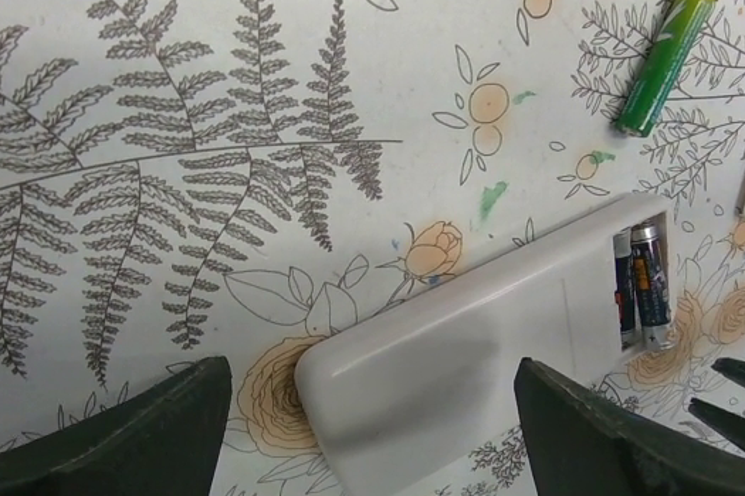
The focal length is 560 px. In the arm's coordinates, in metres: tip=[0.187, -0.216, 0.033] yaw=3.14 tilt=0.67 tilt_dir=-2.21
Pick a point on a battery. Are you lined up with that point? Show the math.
Battery: pixel (693, 4)
Where the gripper would land if it went straight down: (372, 371)
Gap right in the picture ≈ 0.102 m
Gap up in the picture ≈ 0.095 m
Picture right, in the arm's axes = (cos(yaw), sin(yaw)) = (cos(3.14), sin(3.14)) = (-1.000, 0.002)
Picture up, in the arm's axes = (-sin(yaw), cos(yaw)) = (-0.002, -1.000)
Move = gap right * picture right + gap up * picture up = 0.102 * (-1.000, 0.002) + 0.095 * (-0.002, -1.000) = (-0.102, -0.095) m
New position = tip + move = (0.187, -0.216) + (-0.102, -0.095) = (0.085, -0.311) m
Length of the move = sqrt((-0.102)^2 + (-0.095)^2) = 0.139 m
Lined up (within 0.02 m)? 0.139 >= 0.02, so no
